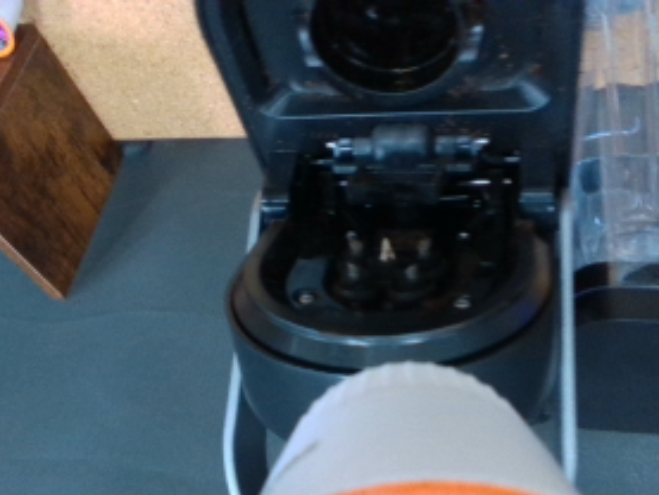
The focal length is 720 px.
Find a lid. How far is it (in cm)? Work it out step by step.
Location: (317, 72)
Edges: (231, 90), (574, 90)
Size in the image = 574 - 231 = 343 px
Actual size ≈ 11.6 cm
Distance = focal length · actual size / size in the image = 720 · 11.6 / 343 = 24.3 cm
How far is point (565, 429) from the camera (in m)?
0.236
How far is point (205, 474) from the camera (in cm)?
51.3
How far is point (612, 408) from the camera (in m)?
0.357
